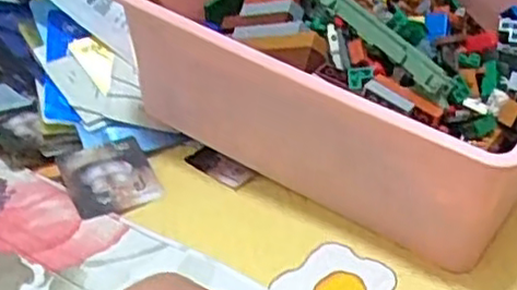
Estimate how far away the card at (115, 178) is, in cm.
52.2
